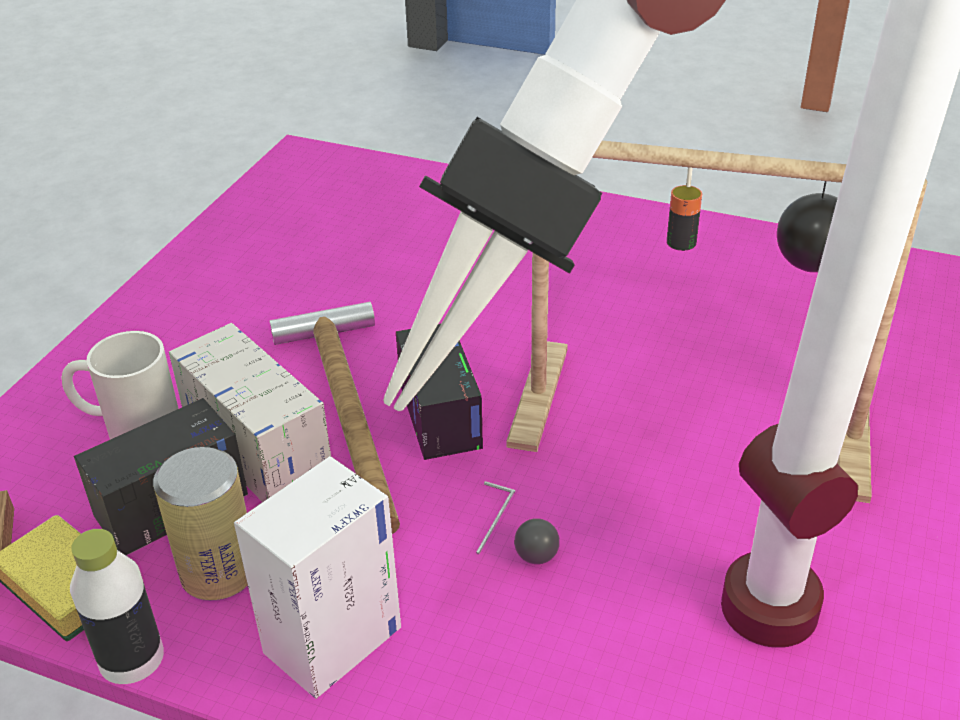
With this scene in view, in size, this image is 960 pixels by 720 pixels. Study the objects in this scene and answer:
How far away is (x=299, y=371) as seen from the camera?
1202mm

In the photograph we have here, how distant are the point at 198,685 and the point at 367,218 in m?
0.690

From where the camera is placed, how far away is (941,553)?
991 mm

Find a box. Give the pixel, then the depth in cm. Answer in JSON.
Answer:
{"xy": [321, 574], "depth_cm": 82.3}

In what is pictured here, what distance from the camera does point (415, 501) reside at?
105.2 centimetres

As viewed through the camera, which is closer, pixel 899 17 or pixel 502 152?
pixel 502 152

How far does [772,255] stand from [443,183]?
844mm

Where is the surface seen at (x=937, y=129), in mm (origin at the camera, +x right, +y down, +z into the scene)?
(263, -133, 661)

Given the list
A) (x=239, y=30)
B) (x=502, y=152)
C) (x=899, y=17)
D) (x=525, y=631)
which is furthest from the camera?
(x=239, y=30)

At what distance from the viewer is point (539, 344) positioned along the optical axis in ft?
3.635

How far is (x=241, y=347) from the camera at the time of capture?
3.558ft

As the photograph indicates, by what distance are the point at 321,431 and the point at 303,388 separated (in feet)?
0.138

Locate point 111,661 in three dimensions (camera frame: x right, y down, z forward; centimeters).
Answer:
(-28.4, 23.3, 88.6)

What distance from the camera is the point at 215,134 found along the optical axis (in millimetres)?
3435

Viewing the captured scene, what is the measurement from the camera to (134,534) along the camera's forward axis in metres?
1.001

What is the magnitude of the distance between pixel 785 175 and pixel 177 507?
55.4 cm

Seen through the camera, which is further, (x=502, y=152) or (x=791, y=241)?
(x=791, y=241)

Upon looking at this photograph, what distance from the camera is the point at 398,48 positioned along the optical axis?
3890 millimetres
